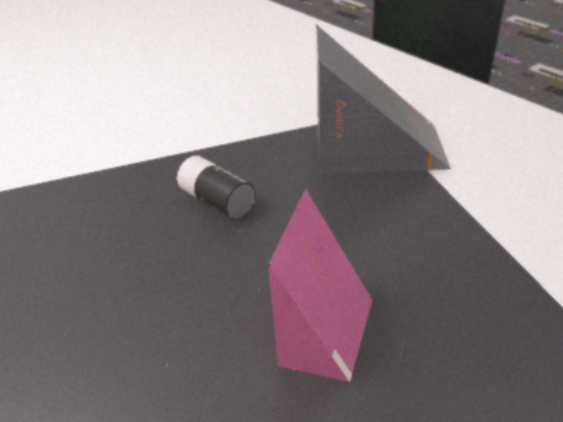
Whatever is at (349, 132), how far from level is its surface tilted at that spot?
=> approx. 90°
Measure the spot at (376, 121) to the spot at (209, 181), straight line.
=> approx. 4.7 inches
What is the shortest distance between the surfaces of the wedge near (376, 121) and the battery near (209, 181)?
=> approx. 2.3 inches
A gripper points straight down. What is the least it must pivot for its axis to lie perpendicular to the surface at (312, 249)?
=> approx. 62°
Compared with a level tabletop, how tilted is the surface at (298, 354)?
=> approx. 90°
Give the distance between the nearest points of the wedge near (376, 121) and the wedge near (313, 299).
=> approx. 4.6 inches
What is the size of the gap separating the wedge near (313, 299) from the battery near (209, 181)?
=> approx. 3.0 inches
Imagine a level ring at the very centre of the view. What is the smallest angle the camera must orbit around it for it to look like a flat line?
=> approx. 37°
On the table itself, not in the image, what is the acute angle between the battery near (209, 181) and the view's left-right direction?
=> approx. 45°
